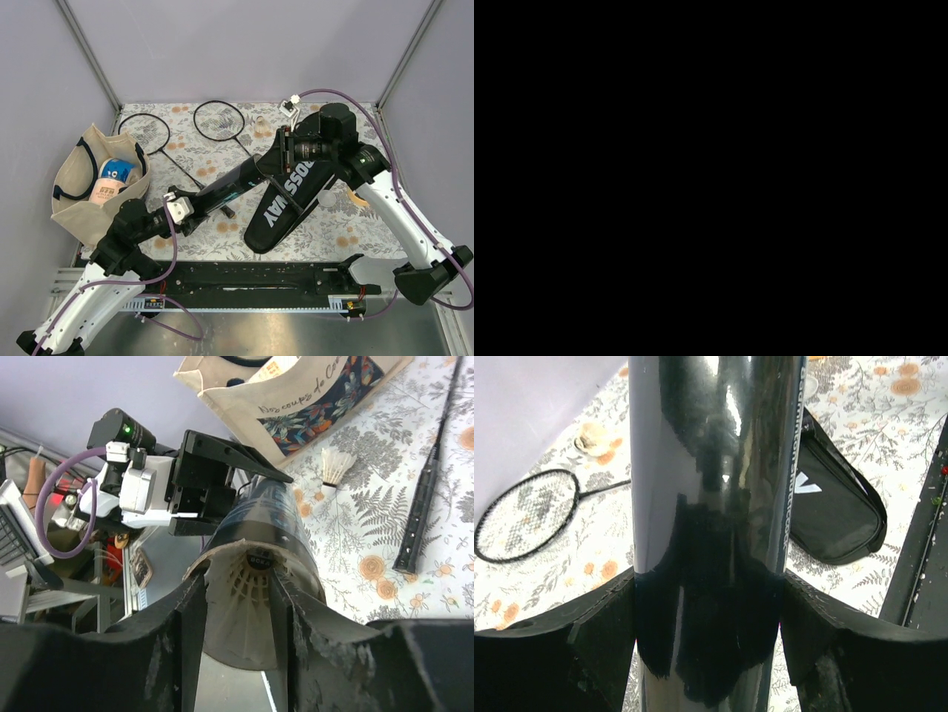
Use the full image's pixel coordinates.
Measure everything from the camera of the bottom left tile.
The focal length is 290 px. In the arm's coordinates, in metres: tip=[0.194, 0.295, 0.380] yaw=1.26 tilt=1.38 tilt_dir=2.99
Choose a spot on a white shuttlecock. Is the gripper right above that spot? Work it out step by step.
White shuttlecock: pixel (248, 600)
Going straight down, the gripper lands at: (236, 574)
Error right in the picture ≈ -0.010 m, after correcting for the viewing angle (in raw pixels, the point is right of the landing spot)
Error up in the picture ≈ -0.008 m
Picture right, in the arm's axes = (cos(yaw), sin(yaw)) = (cos(1.26), sin(1.26)) = (0.306, 0.952)
Picture up, in the arm's axes = (-sin(yaw), cos(yaw)) = (-0.952, 0.306)
Move = error right × picture right + error up × picture up = -0.010 × (0.306, 0.952) + (-0.008) × (-0.952, 0.306) = (0.005, -0.012) m
New position = tip + move = (0.194, 0.295) + (0.005, -0.012) = (0.199, 0.283) m
Length of the move = √(0.005² + (-0.012)²) = 0.013 m
Lined up (within 0.02 m)? 0.013 < 0.02, so yes
